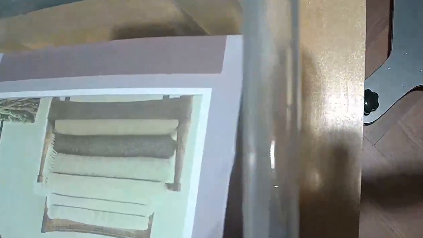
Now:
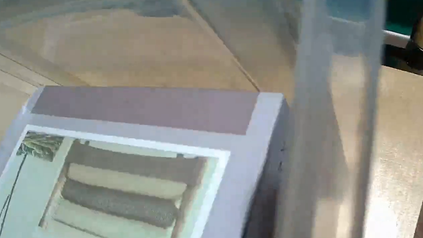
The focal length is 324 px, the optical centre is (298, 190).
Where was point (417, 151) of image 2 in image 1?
[344, 67]
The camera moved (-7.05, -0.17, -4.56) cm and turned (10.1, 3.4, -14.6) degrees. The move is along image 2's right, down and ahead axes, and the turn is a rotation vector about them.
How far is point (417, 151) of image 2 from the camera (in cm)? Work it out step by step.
In image 1: (344, 67)
Lens distortion: small
Without the rotation = (344, 67) rotated by (-10.1, -3.4, 14.6) degrees = (344, 141)
Disparity in x = 344 - 417 = -73 px
Pixels from centre = 344 - 298 = 46 px
Depth = (focal length * move right - pixels from centre * move ahead) / disparity = (324 * (-7.05) - 46 * (-4.56)) / (-73) = (-2284.2 - (-209.76)) / (-73) = -2074.44 / (-73) = 28.4 cm
